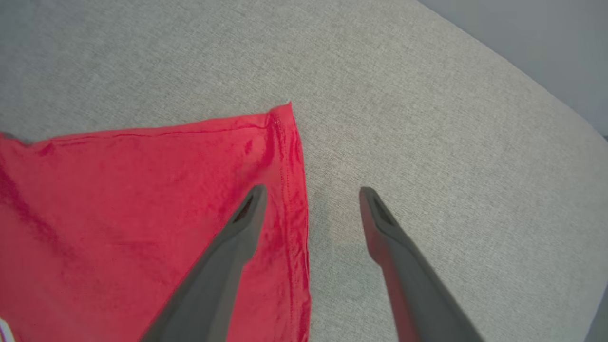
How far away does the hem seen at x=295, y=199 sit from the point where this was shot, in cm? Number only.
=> 18.6
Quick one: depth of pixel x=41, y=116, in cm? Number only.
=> 17.6
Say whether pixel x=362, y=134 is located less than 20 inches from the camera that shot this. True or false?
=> true
